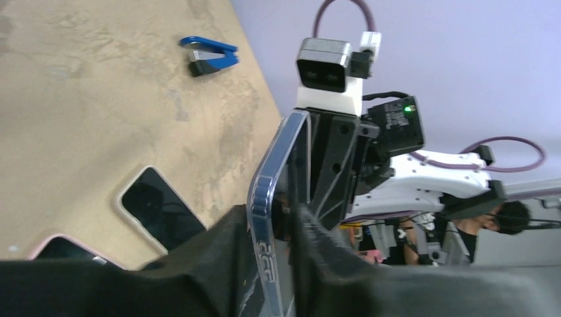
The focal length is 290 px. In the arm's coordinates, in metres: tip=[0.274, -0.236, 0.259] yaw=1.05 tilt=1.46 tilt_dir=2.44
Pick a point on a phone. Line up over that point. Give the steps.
Phone: pixel (283, 166)
Where the gripper would land: (42, 255)
Gap right in the picture: about -0.023 m, after correcting for the viewing angle (in raw pixels, the point is right of the landing spot)
Gap up in the picture: about 0.009 m
Picture right, in the arm's axes = (cos(yaw), sin(yaw)) = (cos(1.05), sin(1.05)) = (0.498, 0.867)
Picture up, in the arm's axes = (-sin(yaw), cos(yaw)) = (-0.867, 0.498)
Move = gap right * picture right + gap up * picture up = -0.023 * (0.498, 0.867) + 0.009 * (-0.867, 0.498) = (-0.019, -0.015) m
New position = tip + move = (0.274, -0.236) + (-0.019, -0.015) = (0.255, -0.251) m
Distance to move = sqrt((-0.019)^2 + (-0.015)^2) = 0.024 m
Lined up before moving (within 0.02 m)? 0.024 >= 0.02, so no
